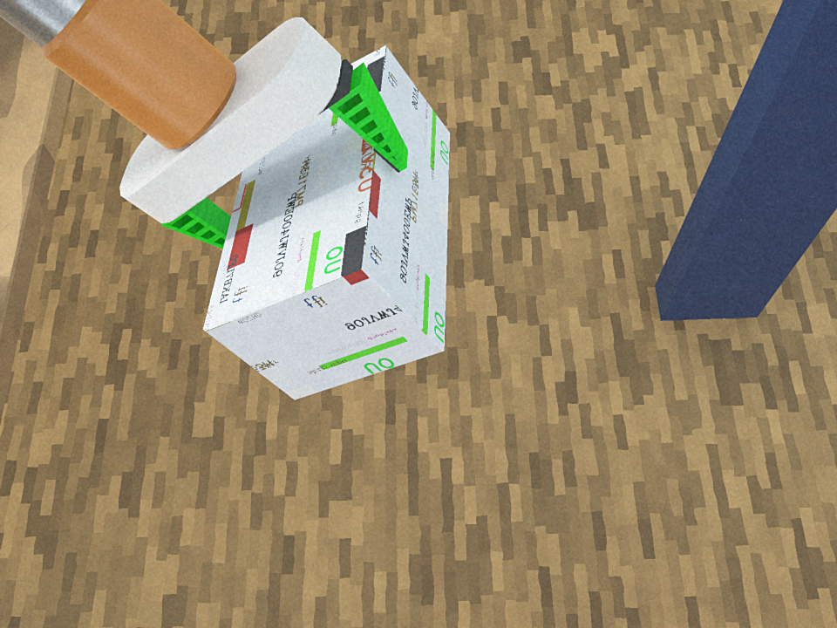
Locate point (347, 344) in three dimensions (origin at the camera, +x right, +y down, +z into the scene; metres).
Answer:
(-0.033, 0.014, 0.393)

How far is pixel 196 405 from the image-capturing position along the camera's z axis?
1635 mm

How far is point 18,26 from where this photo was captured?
33.7cm

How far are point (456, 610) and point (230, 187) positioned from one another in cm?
100.8

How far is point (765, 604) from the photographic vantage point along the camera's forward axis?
56.52 inches

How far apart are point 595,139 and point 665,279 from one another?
0.42m

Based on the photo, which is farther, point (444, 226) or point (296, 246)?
point (444, 226)

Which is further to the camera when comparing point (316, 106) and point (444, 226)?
point (444, 226)

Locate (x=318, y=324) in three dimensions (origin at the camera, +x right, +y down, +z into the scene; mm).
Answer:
(-45, 5, 382)

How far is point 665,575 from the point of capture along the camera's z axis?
146.3 centimetres

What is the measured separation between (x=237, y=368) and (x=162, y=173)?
4.304ft

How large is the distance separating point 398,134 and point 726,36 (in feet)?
6.07

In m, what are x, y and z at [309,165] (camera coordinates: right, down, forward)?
(-0.055, -0.074, 0.422)

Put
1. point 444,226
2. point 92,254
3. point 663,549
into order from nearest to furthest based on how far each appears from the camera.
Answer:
point 444,226, point 663,549, point 92,254

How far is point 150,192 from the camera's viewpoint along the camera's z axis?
39.8 centimetres

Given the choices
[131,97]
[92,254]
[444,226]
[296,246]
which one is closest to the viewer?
[131,97]

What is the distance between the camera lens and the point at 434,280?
41.0 cm

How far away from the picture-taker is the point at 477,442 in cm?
158.1

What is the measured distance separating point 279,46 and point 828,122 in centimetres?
99.2

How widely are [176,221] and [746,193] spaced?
1.05 m

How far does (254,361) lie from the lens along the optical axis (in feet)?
1.34

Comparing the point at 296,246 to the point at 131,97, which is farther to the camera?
the point at 296,246

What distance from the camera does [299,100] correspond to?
35.5cm
